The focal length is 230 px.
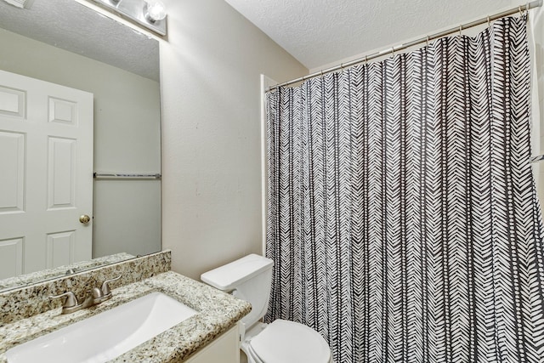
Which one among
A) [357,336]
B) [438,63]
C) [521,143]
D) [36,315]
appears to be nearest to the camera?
[36,315]

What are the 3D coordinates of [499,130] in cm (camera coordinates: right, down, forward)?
(96, -22, 97)

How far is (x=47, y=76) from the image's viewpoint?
806 millimetres

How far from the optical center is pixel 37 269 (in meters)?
0.79

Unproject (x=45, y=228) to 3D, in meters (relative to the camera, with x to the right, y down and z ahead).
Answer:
(-0.80, 0.16, 0.80)

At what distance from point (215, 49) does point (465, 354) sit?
204cm

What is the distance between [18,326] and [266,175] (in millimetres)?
1376

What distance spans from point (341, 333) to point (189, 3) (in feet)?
6.92

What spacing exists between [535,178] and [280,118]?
4.33 feet

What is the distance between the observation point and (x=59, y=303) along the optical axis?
0.81 m

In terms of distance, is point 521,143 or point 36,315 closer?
point 36,315

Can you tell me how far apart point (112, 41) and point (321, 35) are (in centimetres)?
138

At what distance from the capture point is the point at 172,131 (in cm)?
115

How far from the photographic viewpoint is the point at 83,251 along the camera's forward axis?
893mm

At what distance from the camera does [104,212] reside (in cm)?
95

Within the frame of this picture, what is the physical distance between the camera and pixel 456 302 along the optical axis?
42.6 inches

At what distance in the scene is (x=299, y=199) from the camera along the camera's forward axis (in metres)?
1.61

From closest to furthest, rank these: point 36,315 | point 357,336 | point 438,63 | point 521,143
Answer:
1. point 36,315
2. point 521,143
3. point 438,63
4. point 357,336

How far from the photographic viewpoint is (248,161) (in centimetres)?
161

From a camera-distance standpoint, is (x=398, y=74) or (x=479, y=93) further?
(x=398, y=74)

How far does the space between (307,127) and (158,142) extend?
931mm

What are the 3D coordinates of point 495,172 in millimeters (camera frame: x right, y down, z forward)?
(953, -36, 979)
